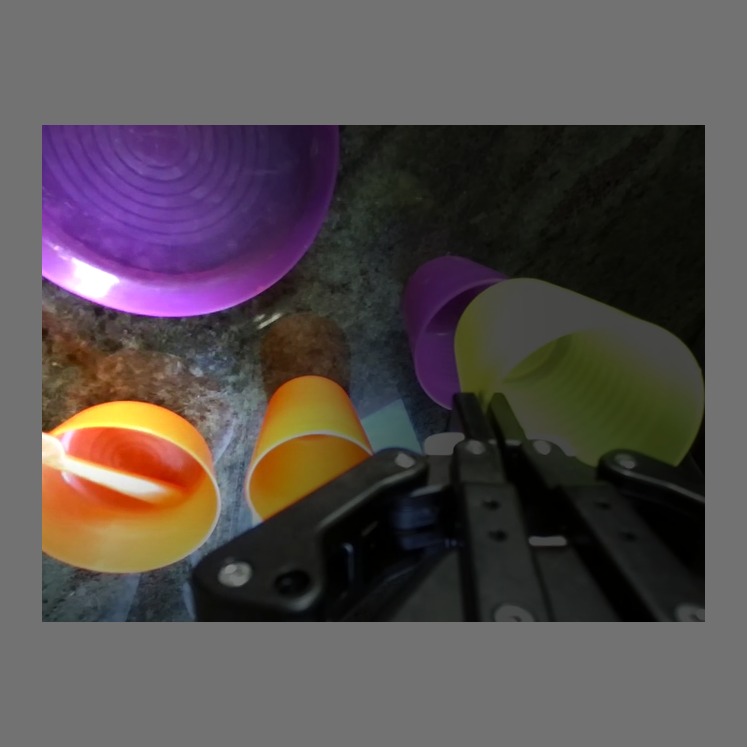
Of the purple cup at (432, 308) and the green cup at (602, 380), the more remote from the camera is the purple cup.
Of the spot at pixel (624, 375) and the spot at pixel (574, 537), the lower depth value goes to the spot at pixel (574, 537).
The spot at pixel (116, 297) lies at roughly 286 millimetres from the camera.
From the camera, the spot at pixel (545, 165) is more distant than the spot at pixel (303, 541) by 212 millimetres.
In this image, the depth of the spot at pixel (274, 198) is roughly 288 millimetres.
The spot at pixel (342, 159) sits 286 millimetres from the camera.
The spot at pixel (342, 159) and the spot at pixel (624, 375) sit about 190 millimetres from each other.
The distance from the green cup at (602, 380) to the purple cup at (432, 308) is 89 millimetres.
